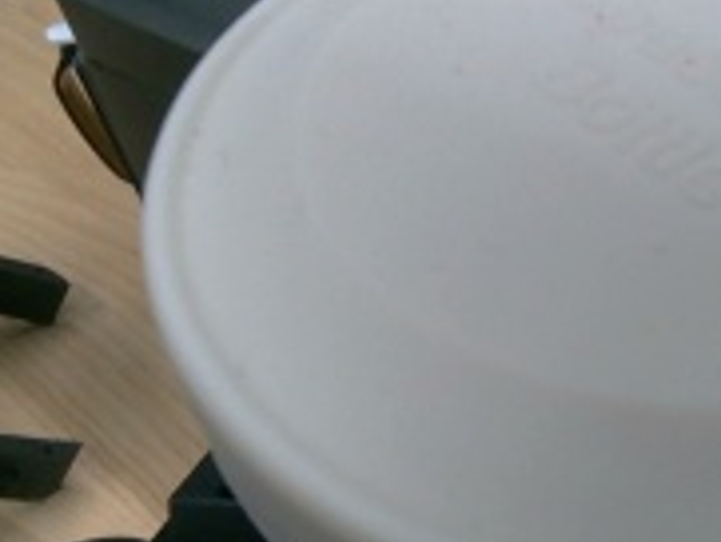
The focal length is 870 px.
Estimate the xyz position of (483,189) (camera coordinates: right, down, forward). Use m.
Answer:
(0.008, -0.005, 0.058)

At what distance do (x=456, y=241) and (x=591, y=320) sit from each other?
1.0 centimetres

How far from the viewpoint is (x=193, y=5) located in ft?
0.895

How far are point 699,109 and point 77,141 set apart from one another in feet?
1.432

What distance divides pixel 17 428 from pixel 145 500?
0.208 ft

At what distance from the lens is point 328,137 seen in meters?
0.063

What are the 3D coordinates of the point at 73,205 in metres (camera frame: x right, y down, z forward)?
(-0.124, -0.028, 0.425)

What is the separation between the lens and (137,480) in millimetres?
297

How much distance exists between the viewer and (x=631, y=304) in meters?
0.050

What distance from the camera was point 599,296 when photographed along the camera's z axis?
0.168ft

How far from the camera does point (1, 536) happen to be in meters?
0.293

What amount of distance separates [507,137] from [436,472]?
0.084 ft

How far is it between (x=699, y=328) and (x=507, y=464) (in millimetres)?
14

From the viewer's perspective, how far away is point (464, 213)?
5.7 cm

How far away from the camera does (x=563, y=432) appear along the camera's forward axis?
46mm

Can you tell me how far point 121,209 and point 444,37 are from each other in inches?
14.31

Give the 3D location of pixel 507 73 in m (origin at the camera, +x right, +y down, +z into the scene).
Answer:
(0.011, -0.015, 0.065)

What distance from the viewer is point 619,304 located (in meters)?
0.050
